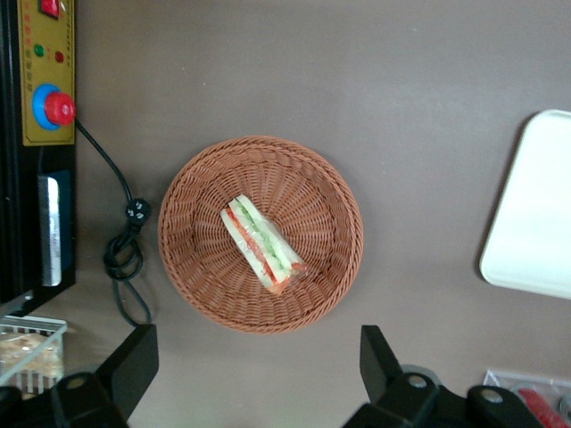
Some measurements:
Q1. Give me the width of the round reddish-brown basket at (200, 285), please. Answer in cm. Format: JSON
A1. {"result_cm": 28.9}

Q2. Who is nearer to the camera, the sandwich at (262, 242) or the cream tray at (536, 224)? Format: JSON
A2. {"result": "sandwich"}

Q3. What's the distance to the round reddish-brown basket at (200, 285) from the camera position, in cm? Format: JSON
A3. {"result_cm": 53.3}

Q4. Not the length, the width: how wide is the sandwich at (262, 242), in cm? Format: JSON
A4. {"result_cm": 5.3}

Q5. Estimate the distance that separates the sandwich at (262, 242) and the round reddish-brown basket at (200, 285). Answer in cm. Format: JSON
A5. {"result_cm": 15.2}

